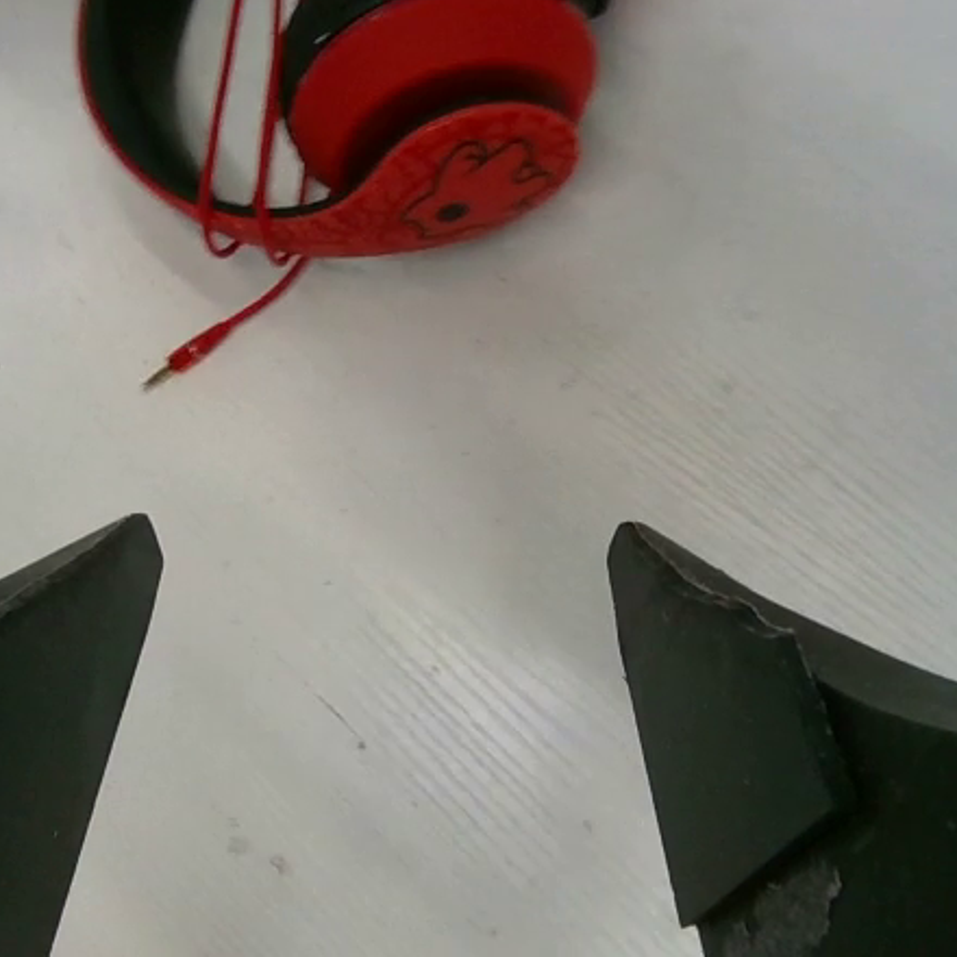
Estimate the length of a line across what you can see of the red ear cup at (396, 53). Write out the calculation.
Real span ≈ 7.6 cm
Edge pixels: (283, 87), (569, 2)
Span in the image = √((569 − 283)² + (87 − 2)²) = 298 px
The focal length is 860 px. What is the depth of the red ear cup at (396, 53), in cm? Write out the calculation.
Distance = focal length × real span ÷ span in the image = 860 × 7.6 ÷ 298 = 21.9 cm
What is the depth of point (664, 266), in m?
0.26
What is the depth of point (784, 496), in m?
0.24
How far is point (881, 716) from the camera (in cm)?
6.9
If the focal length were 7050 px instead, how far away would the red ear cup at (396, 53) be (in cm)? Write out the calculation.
Distance = focal length × real span ÷ span in the image = 7050 × 7.6 ÷ 298 = 179.8 cm
